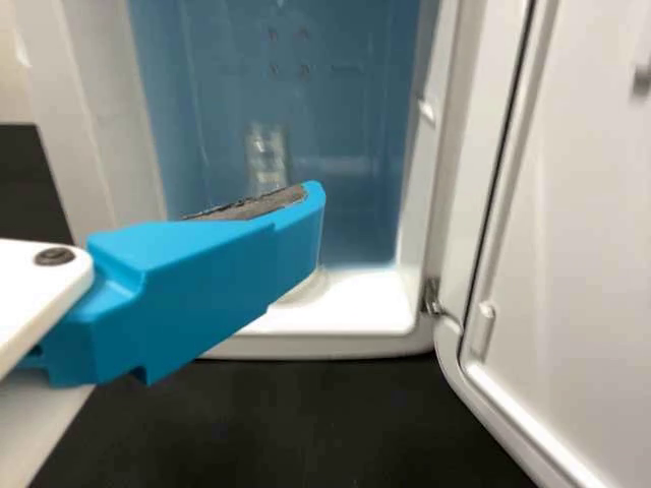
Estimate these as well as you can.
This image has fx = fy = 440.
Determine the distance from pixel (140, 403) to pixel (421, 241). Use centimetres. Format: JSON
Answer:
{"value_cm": 23.1}
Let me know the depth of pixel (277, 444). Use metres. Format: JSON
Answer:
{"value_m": 0.288}
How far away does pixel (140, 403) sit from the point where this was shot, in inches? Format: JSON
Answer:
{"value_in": 12.6}
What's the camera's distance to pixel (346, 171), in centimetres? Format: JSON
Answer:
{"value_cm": 48.9}
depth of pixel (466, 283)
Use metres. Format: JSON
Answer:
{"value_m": 0.277}
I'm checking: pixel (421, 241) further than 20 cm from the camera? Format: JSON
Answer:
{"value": true}
